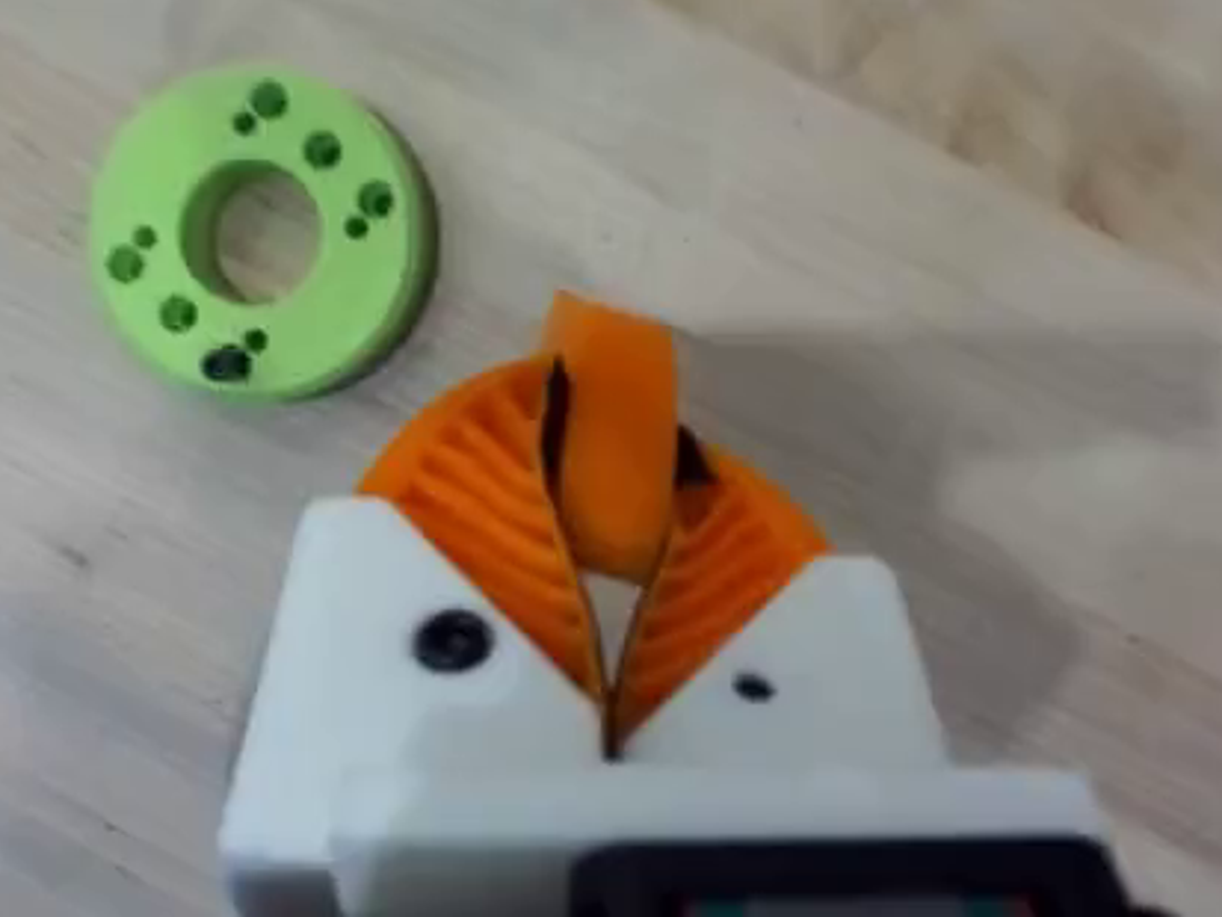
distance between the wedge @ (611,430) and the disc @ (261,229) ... 161mm
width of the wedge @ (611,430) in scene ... 23mm
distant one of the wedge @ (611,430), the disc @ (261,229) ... the disc
